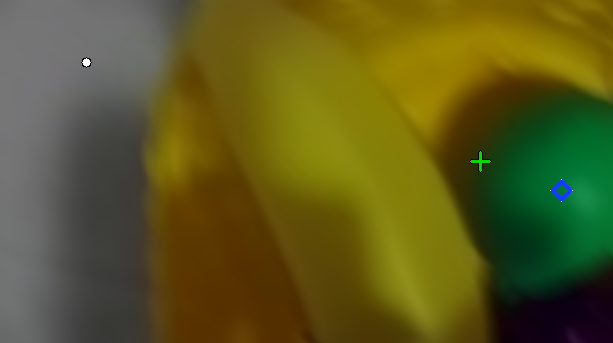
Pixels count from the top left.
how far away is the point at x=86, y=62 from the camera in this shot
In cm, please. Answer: 29.7 centimeters
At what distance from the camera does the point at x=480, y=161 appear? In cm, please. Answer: 22.2 centimeters
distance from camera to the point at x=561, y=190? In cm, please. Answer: 19.8 centimeters
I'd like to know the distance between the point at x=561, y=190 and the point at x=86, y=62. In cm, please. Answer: 21.9 centimeters
